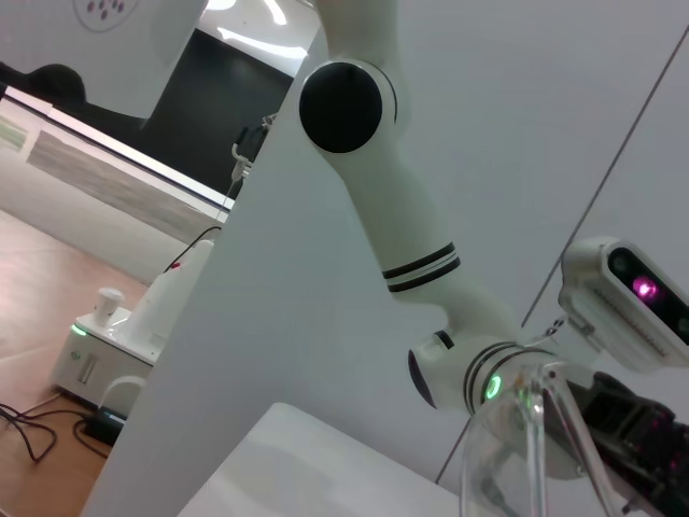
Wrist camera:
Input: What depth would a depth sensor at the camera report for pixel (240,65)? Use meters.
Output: 3.93
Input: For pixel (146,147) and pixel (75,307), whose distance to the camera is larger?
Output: pixel (146,147)
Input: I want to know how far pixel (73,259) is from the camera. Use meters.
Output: 3.19
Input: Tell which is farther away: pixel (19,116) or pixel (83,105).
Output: pixel (19,116)
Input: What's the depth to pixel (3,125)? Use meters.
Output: 3.98
